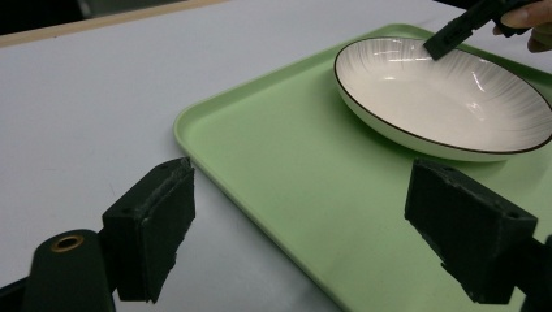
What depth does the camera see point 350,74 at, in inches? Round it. 11
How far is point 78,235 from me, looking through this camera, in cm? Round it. 6
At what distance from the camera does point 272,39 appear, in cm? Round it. 37
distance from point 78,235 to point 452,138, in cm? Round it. 28
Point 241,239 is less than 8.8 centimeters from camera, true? no
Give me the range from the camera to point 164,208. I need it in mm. 73
